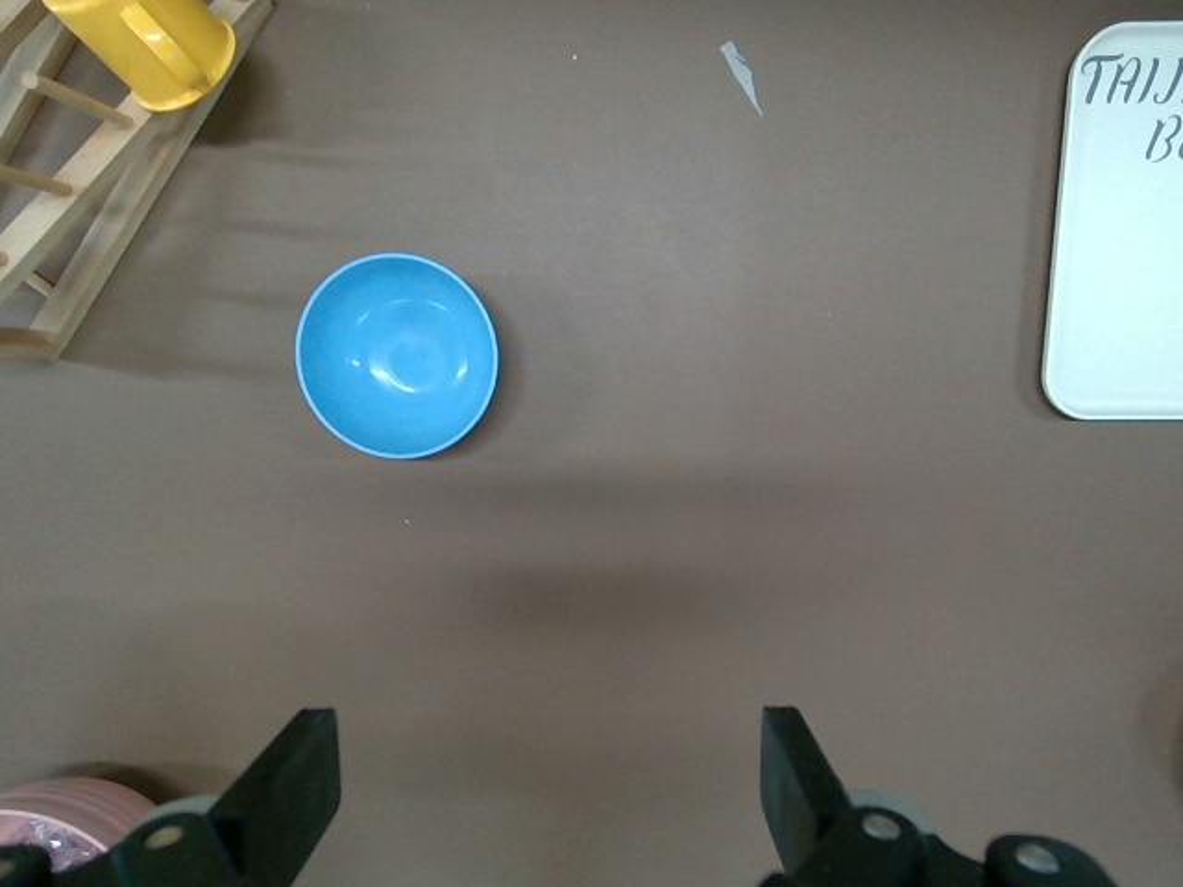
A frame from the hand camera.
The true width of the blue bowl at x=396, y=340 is 0.134 m.
